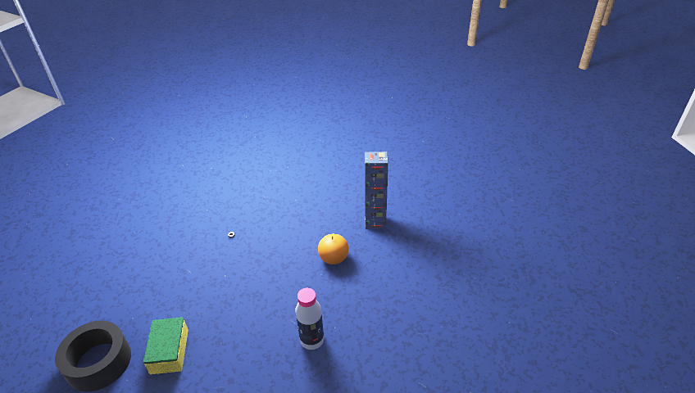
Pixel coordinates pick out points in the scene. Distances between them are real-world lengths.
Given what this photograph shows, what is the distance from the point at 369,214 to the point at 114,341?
54.8cm

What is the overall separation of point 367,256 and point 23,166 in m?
0.96

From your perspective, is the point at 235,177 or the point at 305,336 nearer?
the point at 305,336

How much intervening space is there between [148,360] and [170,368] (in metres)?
0.04

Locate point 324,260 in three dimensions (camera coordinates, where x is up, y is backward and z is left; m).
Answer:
(-0.132, -1.052, 0.048)

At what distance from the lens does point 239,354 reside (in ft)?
3.01

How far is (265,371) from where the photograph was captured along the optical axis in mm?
893

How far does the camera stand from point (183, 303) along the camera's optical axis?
1.01m

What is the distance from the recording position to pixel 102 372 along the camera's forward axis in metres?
0.86

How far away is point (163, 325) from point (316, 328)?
28.0cm

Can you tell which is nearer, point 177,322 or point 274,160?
point 177,322

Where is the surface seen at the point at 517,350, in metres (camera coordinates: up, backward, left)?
(-0.274, -0.910, -0.302)

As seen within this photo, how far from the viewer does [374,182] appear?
41.52 inches

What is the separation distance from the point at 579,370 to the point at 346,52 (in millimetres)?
1283

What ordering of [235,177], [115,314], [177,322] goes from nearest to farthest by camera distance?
[177,322] < [115,314] < [235,177]

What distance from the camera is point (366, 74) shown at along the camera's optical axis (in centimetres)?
167.7

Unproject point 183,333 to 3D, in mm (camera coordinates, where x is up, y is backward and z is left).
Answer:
(-249, -928, 296)

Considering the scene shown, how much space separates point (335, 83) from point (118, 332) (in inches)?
39.87

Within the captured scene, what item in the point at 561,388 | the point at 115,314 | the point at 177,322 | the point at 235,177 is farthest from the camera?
the point at 235,177

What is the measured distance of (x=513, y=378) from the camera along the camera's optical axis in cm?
87.1

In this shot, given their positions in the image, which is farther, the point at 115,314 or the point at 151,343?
the point at 115,314

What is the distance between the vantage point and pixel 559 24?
6.301 feet

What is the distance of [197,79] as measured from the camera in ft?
5.50
